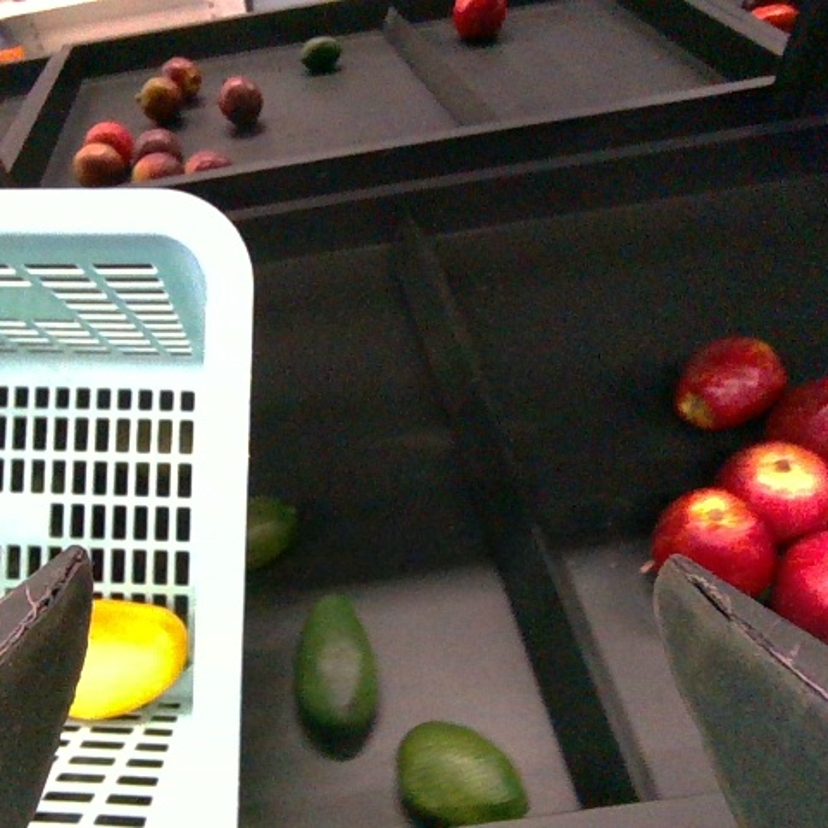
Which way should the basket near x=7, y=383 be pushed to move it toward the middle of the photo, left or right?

right

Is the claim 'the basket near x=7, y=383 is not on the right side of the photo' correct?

yes

